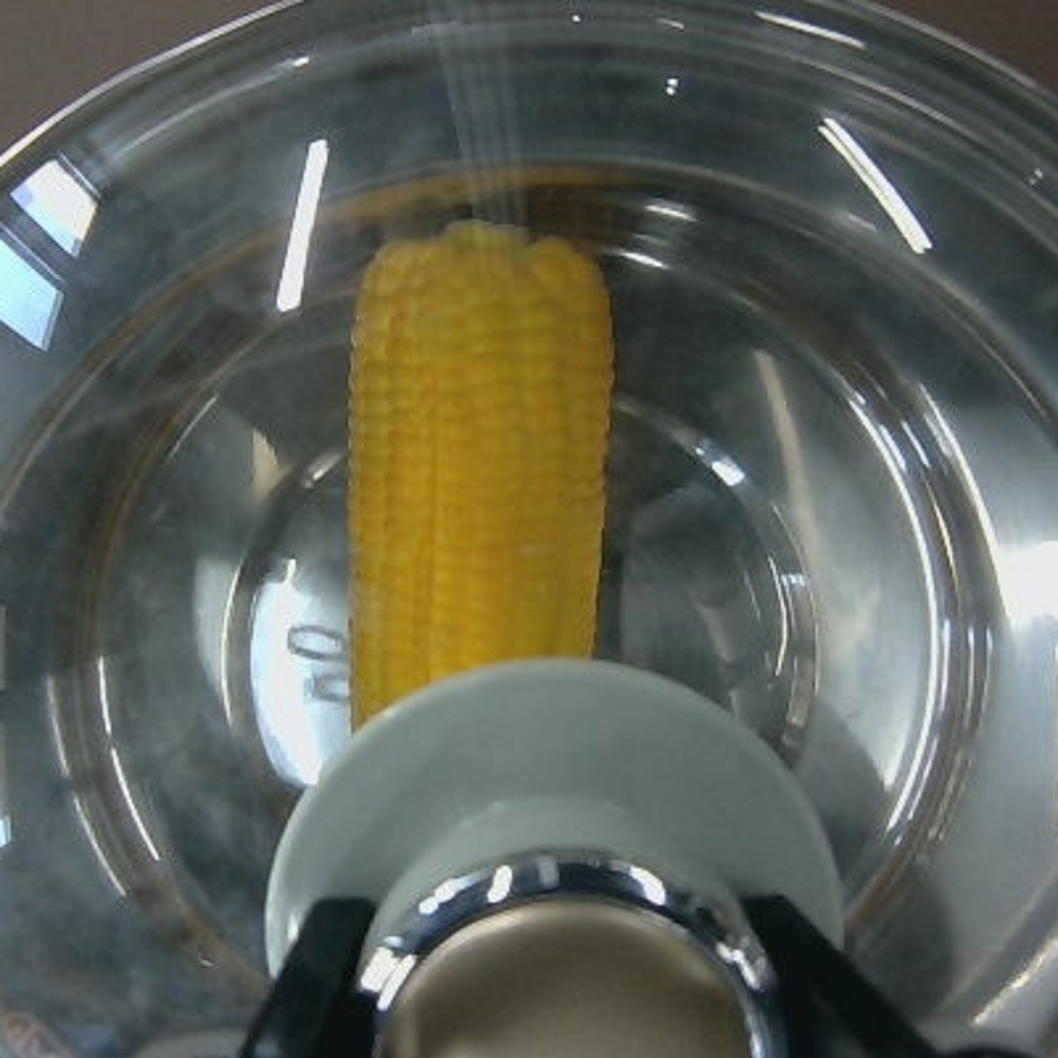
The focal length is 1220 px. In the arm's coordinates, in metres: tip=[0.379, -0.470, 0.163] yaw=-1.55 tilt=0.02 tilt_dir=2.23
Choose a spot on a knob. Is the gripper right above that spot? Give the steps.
Knob: pixel (563, 1014)
Spot straight below the gripper: (549, 956)
Error right in the image ≈ -0.001 m
Error up in the image ≈ 0.008 m, after correcting for the viewing angle (in raw pixels, the point is below the landing spot)
Image right, in the arm's axes = (cos(yaw), sin(yaw)) = (cos(-1.55), sin(-1.55)) = (0.021, -1.000)
Image up, in the arm's axes = (-sin(yaw), cos(yaw)) = (1.000, 0.021)
Move = error right × image right + error up × image up = -0.001 × (0.021, -1.000) + 0.008 × (1.000, 0.021) = (0.008, 0.001) m
New position = tip + move = (0.379, -0.470) + (0.008, 0.001) = (0.387, -0.469) m
Length of the move = √(0.008² + 0.001²) = 0.008 m
Lined up (within 0.02 m)? 0.008 < 0.02, so yes
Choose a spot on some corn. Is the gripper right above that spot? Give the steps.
Corn: pixel (478, 481)
Spot straight below the gripper: (549, 956)
Error right in the image ≈ -0.009 m
Error up in the image ≈ 0.056 m
Image right, in the arm's axes = (cos(yaw), sin(yaw)) = (cos(-1.55), sin(-1.55)) = (0.021, -1.000)
Image up, in the arm's axes = (-sin(yaw), cos(yaw)) = (1.000, 0.021)
Move = error right × image right + error up × image up = -0.009 × (0.021, -1.000) + 0.056 × (1.000, 0.021) = (0.056, 0.010) m
New position = tip + move = (0.379, -0.470) + (0.056, 0.010) = (0.435, -0.460) m
Length of the move = √(0.056² + 0.010²) = 0.057 m
Lined up (within 0.02 m)? 0.057 ≥ 0.02, so no
